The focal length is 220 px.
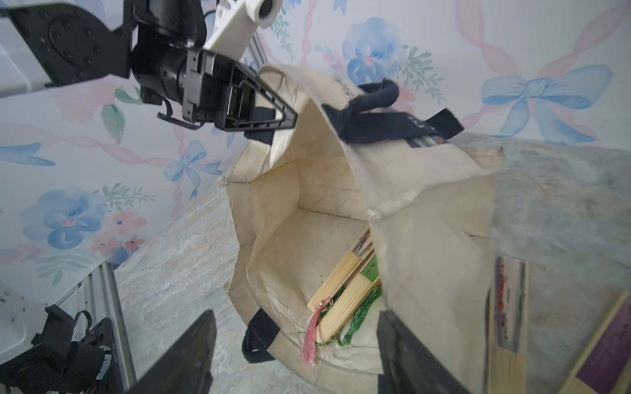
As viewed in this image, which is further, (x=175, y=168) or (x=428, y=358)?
(x=175, y=168)

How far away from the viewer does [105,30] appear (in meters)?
0.23

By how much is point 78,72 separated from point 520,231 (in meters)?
0.57

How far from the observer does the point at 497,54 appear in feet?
1.25

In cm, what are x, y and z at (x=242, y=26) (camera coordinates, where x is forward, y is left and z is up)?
(21.5, 6.0, 15.4)

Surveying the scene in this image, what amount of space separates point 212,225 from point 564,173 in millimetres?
700

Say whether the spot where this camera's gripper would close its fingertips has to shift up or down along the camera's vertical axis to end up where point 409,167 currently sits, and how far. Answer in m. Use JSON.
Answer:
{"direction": "up", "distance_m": 0.075}

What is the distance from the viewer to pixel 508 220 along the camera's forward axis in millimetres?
333

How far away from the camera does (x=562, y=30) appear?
1.048ft

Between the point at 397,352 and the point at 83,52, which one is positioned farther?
the point at 83,52

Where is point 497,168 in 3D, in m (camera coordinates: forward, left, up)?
(0.255, -0.224, 0.031)

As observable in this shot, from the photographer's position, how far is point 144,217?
0.68m

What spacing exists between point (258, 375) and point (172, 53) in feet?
1.30

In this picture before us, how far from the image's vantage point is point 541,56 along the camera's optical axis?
34.7 cm

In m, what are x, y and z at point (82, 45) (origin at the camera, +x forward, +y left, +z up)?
(0.218, 0.219, 0.141)

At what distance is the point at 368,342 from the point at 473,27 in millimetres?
500

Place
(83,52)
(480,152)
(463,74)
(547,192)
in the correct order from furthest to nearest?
1. (463,74)
2. (547,192)
3. (480,152)
4. (83,52)

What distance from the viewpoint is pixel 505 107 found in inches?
16.29

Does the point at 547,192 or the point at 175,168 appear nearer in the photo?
the point at 547,192

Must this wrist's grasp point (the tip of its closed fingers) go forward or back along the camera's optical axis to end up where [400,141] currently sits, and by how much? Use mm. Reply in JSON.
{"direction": "forward", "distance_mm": 117}

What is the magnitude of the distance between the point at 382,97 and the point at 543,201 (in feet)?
1.09

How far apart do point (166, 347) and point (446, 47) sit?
0.73 m

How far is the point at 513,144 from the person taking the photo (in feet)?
1.38

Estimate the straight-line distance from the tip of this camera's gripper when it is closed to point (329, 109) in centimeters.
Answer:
13.9

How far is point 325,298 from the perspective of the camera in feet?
1.08

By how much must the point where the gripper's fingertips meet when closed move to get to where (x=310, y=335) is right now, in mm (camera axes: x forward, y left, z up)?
(198, -7, -120)

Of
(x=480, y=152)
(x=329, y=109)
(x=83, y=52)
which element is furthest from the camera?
(x=480, y=152)
